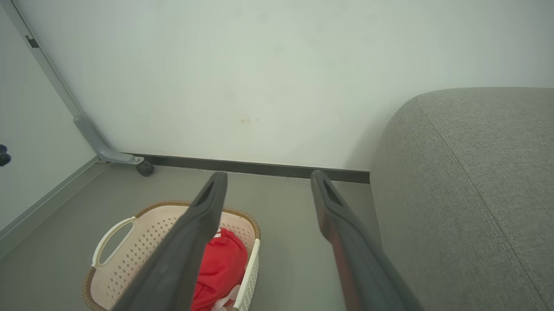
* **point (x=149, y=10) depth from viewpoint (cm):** 48.0
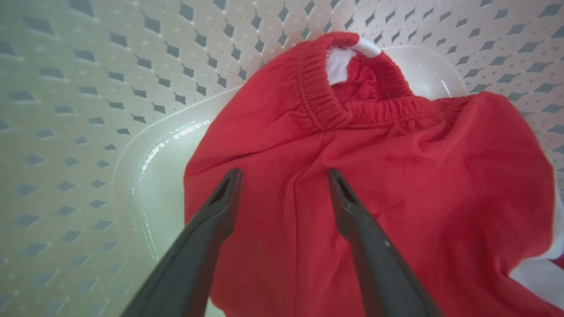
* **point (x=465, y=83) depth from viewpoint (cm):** 16.3
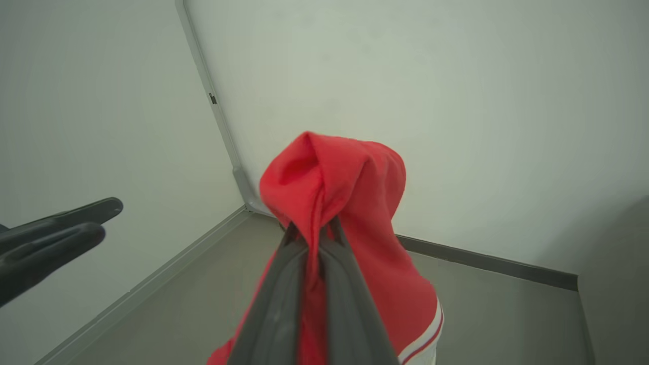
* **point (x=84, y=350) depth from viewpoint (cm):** 58.7
